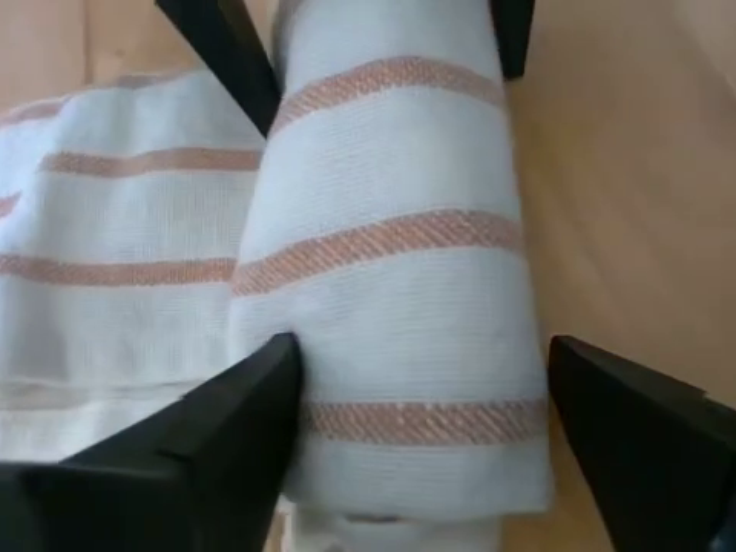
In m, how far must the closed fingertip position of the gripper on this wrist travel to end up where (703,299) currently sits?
0.070

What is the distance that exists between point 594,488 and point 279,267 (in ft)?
0.244

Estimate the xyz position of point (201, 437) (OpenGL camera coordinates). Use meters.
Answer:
(-0.022, -0.021, -0.065)

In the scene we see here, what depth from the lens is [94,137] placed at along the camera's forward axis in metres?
0.169

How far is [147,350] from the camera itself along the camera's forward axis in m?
0.141

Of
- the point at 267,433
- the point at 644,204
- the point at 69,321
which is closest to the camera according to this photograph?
the point at 267,433

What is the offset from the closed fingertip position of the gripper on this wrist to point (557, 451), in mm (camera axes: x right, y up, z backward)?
(31, -20, -3)

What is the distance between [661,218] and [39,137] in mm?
201

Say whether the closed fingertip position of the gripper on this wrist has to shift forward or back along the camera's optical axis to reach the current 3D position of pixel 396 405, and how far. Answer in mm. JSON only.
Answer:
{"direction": "back", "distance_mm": 21}

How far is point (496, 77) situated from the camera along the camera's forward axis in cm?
11.5

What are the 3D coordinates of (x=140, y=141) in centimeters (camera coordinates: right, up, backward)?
(-7.6, 4.5, -16.7)

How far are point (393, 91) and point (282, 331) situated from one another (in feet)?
0.184

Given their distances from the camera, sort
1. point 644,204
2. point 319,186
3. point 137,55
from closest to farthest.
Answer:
1. point 319,186
2. point 644,204
3. point 137,55

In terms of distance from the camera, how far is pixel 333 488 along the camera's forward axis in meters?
0.091

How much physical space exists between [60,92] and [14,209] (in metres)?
0.053

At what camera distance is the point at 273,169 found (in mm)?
115

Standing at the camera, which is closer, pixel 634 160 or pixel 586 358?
pixel 586 358

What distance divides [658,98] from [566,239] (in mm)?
50

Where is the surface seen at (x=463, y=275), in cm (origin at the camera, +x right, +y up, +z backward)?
(1.8, 0.0, -9.2)

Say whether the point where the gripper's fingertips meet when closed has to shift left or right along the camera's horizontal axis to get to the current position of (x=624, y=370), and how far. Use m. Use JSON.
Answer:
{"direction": "right", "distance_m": 0.031}

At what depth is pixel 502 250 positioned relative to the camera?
3.79 inches

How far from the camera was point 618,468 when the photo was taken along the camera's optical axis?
0.081 metres

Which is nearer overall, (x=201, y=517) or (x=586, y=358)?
(x=201, y=517)

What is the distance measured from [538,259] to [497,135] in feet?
0.122

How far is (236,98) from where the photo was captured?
13.7 cm

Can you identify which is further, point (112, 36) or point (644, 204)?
point (112, 36)

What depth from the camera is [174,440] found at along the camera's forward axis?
0.212ft
